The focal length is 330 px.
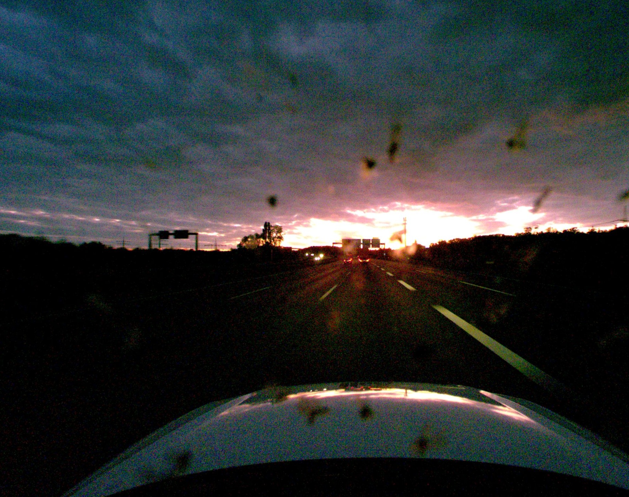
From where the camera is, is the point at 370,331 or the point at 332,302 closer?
the point at 370,331

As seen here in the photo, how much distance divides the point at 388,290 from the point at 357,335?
8.33 meters

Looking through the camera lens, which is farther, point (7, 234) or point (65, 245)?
point (65, 245)

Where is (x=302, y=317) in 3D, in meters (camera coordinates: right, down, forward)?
(-0.24, 1.75, 8.63)

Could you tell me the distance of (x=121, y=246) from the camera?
73.8m

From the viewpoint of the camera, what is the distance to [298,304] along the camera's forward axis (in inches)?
432

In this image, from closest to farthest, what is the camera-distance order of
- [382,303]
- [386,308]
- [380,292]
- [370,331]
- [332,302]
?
[370,331], [386,308], [382,303], [332,302], [380,292]

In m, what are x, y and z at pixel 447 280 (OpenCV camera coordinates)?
(7.83, 1.87, 18.41)

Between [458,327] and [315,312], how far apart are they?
4055 millimetres

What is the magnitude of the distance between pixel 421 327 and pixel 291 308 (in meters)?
4.54

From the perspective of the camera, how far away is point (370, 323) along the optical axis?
24.4 feet

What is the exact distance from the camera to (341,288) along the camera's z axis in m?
15.9

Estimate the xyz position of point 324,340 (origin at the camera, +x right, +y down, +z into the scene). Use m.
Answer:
(0.22, 1.64, 6.01)

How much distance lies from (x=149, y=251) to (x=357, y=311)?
77219mm

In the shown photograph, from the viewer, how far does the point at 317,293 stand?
14.4 m

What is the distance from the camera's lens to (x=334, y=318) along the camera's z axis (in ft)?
27.2

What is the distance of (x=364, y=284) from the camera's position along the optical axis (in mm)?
17850

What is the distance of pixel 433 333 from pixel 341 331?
6.05 feet

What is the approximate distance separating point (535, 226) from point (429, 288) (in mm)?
64666

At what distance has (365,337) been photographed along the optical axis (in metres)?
6.05

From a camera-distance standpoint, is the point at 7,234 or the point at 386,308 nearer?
the point at 386,308

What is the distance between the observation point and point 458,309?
29.0ft

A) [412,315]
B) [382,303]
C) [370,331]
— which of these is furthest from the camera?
[382,303]
